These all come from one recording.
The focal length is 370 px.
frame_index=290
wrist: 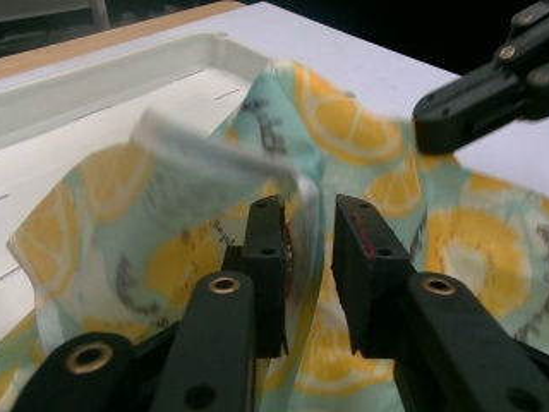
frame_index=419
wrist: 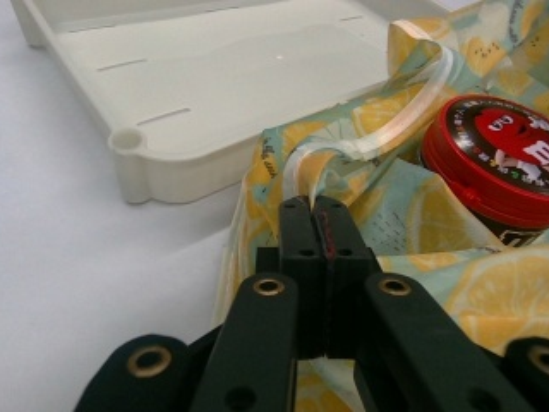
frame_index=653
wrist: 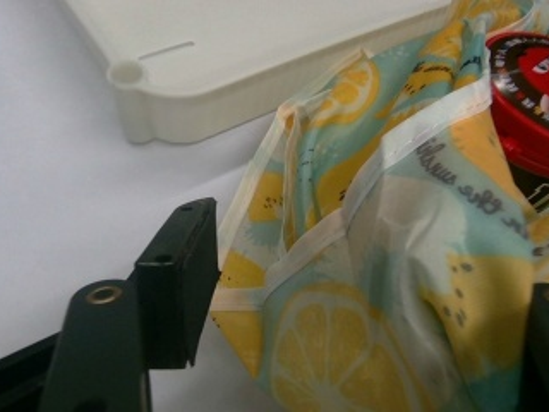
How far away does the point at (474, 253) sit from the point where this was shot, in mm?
65
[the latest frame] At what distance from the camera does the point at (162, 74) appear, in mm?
204
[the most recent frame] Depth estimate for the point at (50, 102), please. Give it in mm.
185
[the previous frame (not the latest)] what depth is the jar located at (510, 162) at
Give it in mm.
141
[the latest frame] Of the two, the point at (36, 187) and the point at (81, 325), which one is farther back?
point at (36, 187)
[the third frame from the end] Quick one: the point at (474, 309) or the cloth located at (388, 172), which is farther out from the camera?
cloth located at (388, 172)
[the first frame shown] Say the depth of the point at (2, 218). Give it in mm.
243
